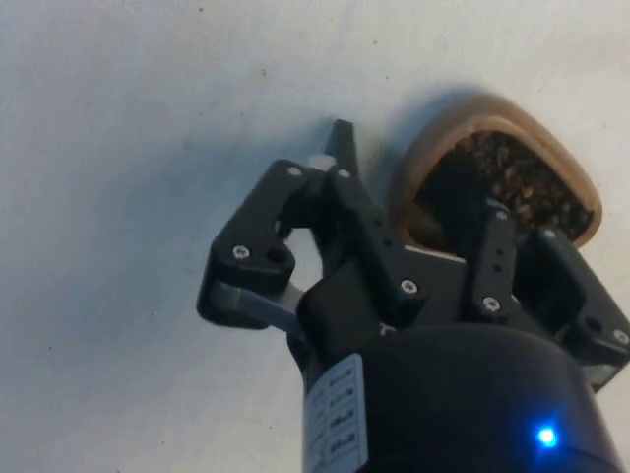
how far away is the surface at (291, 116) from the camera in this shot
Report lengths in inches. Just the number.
10.1

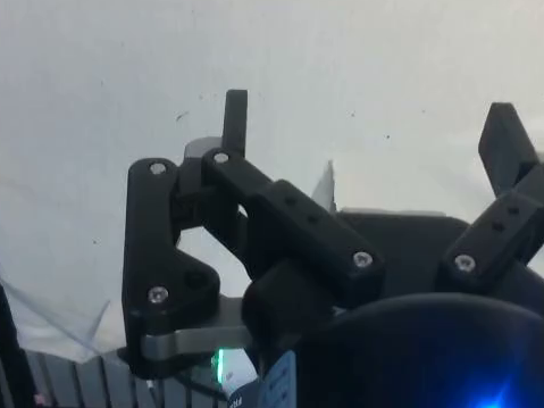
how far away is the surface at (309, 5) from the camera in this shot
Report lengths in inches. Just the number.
22.4

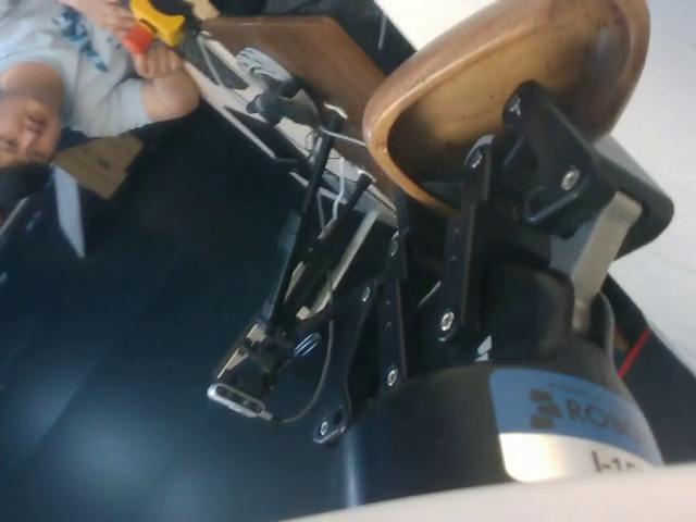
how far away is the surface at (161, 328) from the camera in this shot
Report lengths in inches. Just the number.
91.8

